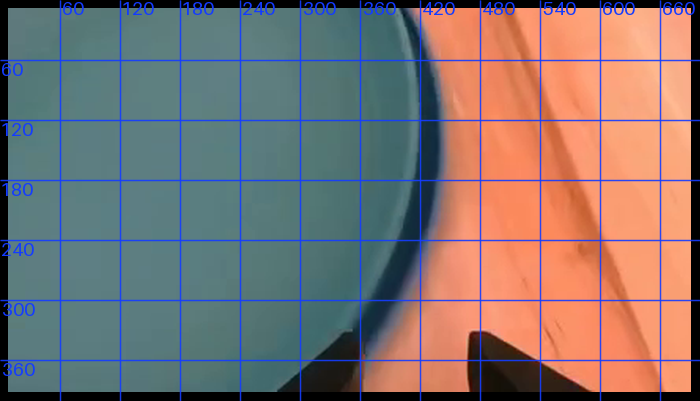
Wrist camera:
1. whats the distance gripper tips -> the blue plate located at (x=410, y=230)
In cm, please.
roughly 8.9 cm
